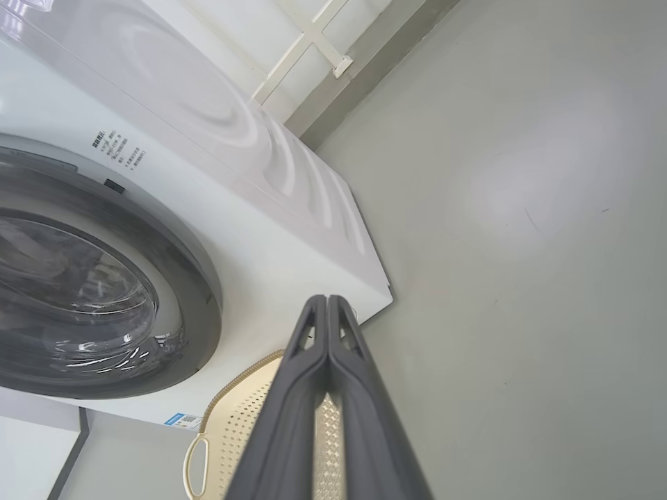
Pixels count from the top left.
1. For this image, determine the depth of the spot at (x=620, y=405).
Around 32.4 cm.
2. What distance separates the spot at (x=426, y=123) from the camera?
Around 76.5 cm.
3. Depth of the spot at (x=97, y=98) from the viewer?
Around 29.7 cm.
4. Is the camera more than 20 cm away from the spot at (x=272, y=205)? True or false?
True.
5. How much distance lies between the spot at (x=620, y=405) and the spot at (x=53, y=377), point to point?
Around 74.4 cm.
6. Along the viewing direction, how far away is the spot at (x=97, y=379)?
Around 51.6 cm.
